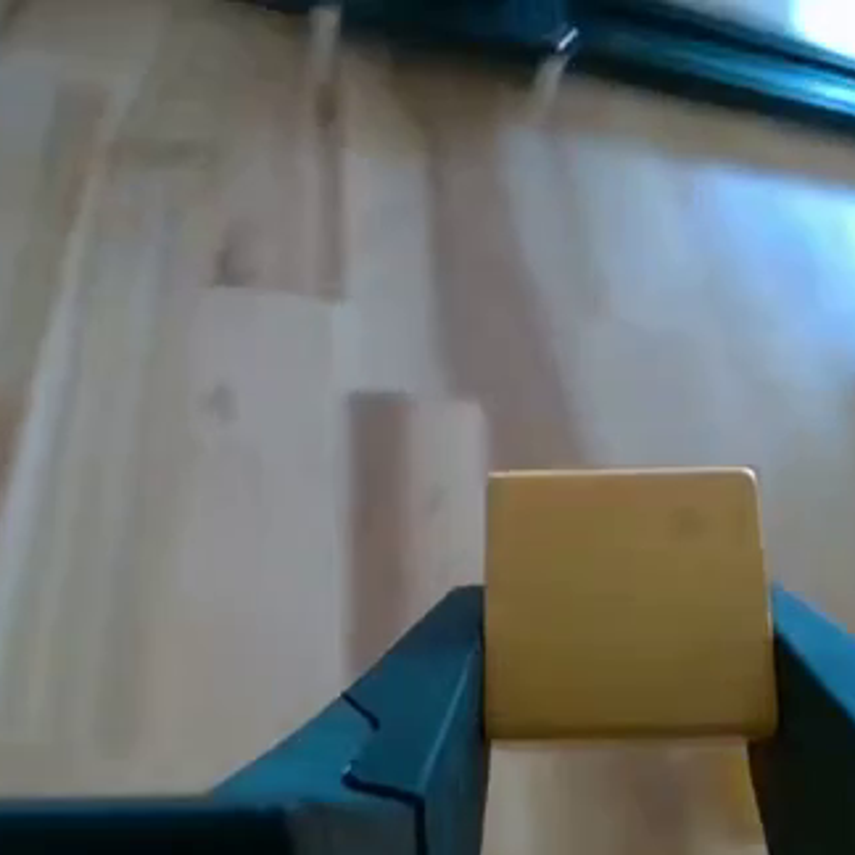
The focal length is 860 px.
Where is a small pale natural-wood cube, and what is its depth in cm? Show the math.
Position in the image: (629, 629)
Endpoints: (486, 604), (766, 604)
Apparent size = 766 - 486 = 280 px
Real size ~ 3.0 cm
Depth = focal length * real size / apparent size = 860 * 3.0 / 280 = 9.2 cm
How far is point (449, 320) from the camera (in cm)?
30.9
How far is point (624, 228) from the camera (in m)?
0.376
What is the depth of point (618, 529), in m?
0.093
